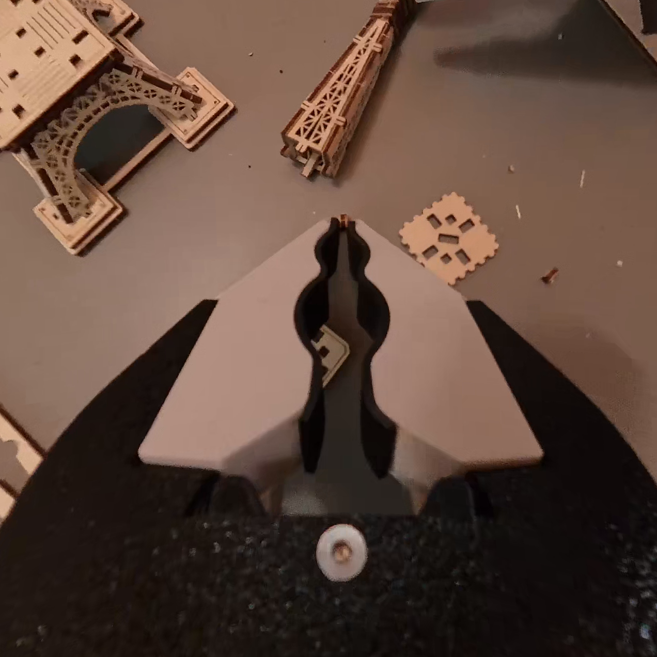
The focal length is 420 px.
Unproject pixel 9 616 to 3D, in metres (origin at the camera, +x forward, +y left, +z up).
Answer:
(0.055, 0.036, -0.032)

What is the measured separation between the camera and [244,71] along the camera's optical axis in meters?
0.157

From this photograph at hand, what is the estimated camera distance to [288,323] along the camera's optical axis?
91mm

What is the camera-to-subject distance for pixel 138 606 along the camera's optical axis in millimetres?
52

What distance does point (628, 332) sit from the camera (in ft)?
0.458

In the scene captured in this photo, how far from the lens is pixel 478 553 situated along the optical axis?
0.177ft

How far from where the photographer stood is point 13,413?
6.41 inches

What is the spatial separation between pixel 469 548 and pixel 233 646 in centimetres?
2.8

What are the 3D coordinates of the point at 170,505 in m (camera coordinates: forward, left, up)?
(0.064, 0.022, -0.024)

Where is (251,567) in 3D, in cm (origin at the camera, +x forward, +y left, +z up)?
(5.4, 0.9, -2.7)

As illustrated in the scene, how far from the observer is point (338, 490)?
149 millimetres

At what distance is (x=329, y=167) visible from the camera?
0.142 metres

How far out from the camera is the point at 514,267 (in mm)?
144
